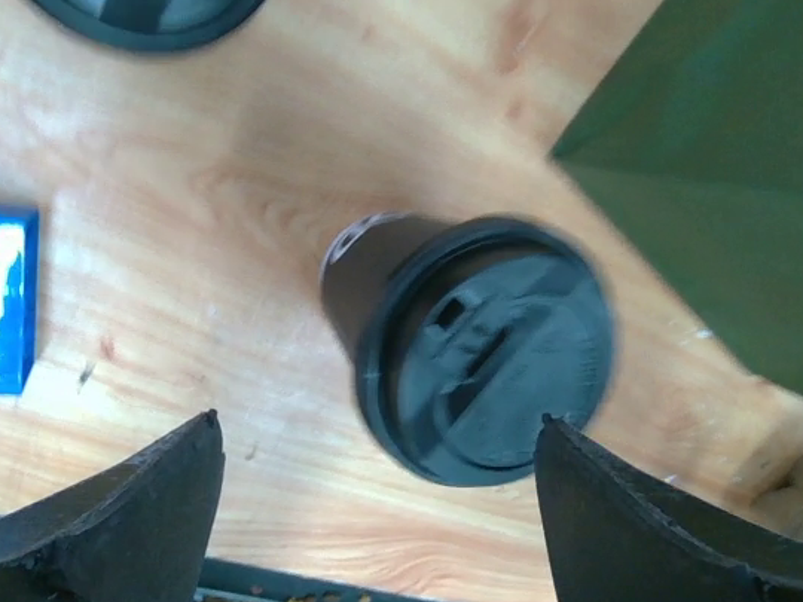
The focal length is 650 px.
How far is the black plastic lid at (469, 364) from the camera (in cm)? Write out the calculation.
Physical size ≈ 8.1 cm
Edges: (382, 442), (585, 263)
Size in pixels = √((585 − 382)² + (442 − 263)²) = 271 px
Distance from the camera = focal length × physical size ÷ size in pixels = 650 × 8.1 ÷ 271 = 19.4 cm
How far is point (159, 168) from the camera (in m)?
0.252
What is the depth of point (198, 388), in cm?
28.8
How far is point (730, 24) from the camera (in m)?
0.246
